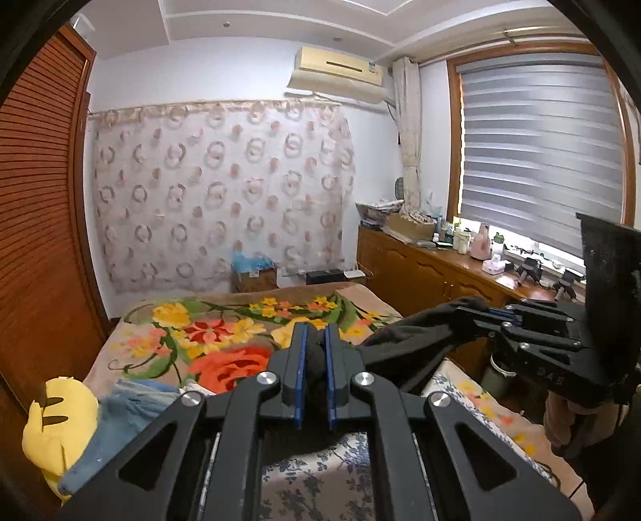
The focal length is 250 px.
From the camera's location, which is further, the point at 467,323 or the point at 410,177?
the point at 410,177

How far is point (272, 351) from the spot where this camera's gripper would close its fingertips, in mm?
923

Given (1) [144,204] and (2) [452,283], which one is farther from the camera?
(1) [144,204]

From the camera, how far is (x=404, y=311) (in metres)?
1.85

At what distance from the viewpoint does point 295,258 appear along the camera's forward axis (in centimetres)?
217.6

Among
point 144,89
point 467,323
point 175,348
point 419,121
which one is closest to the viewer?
point 467,323

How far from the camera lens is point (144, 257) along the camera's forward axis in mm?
1651

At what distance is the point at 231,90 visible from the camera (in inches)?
59.33

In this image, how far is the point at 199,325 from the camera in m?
1.09

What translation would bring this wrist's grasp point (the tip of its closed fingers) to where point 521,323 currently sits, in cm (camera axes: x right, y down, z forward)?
(15.8, 1.0, 0.8)

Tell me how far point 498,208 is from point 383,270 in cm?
110.2

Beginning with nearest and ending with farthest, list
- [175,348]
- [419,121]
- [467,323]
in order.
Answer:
[467,323], [175,348], [419,121]

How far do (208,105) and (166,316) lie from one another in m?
1.57

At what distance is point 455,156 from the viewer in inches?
63.89

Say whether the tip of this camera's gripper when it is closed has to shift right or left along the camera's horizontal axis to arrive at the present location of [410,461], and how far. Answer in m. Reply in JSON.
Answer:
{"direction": "right", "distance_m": 0.023}

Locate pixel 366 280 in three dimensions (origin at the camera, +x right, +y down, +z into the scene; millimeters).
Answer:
(464, 136, 2332)

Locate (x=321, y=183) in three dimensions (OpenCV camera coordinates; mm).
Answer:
(27, -717, 2040)

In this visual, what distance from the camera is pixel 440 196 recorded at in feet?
6.08

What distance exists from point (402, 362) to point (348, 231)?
87.38 inches

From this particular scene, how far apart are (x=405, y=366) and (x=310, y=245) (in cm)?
204.7

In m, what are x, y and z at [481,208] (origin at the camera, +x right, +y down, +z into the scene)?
(1.251, -0.447, 1.546)

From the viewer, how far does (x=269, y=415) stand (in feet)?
0.21

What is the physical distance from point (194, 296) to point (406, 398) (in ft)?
4.76

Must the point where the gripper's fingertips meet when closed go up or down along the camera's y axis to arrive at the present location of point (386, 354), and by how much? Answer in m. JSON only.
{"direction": "down", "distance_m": 0.024}

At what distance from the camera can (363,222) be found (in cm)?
230.2

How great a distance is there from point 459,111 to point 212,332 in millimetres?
2330

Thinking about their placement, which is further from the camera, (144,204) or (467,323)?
(144,204)
